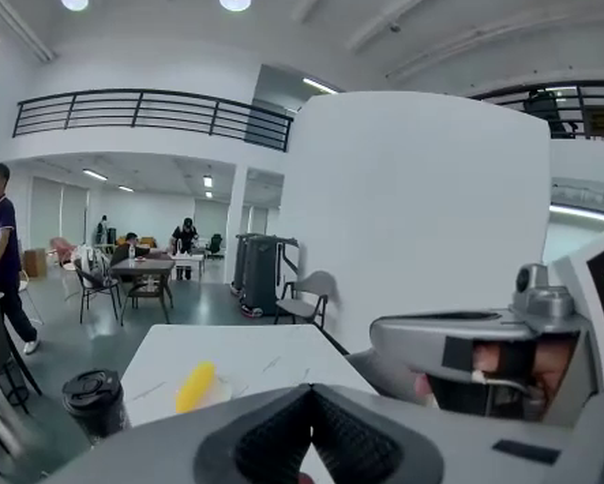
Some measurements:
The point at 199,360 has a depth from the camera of 0.53 metres.
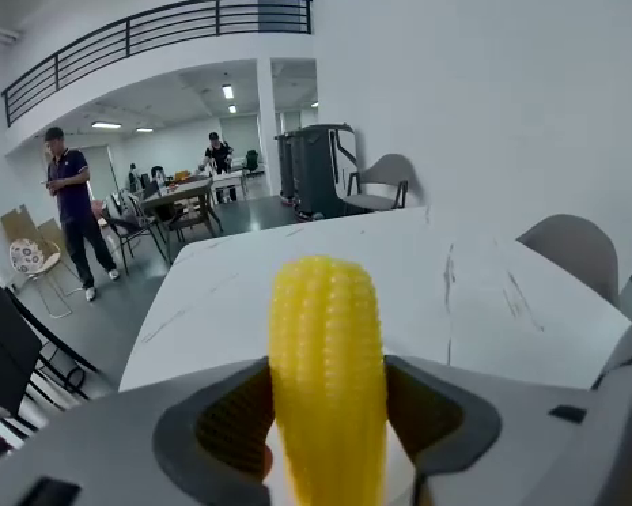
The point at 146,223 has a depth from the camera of 1.71 metres.
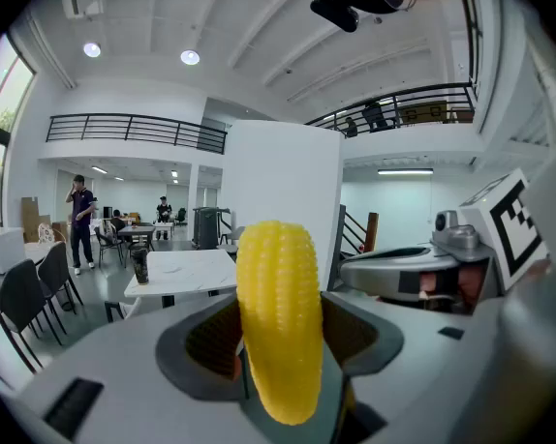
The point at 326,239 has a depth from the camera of 1.44 metres.
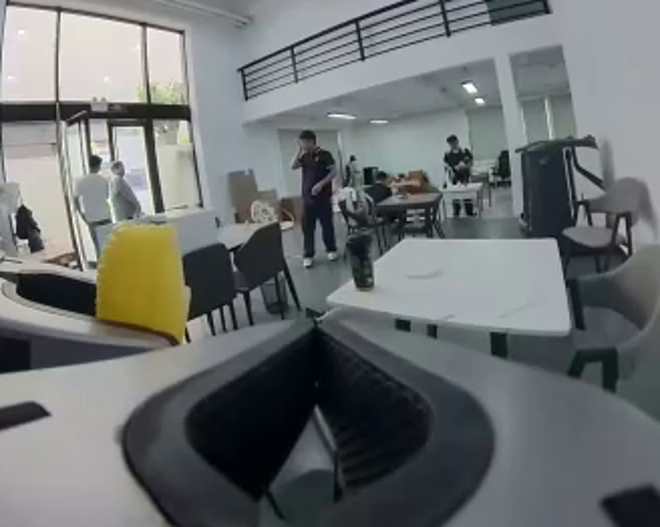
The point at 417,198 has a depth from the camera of 3.20 metres.
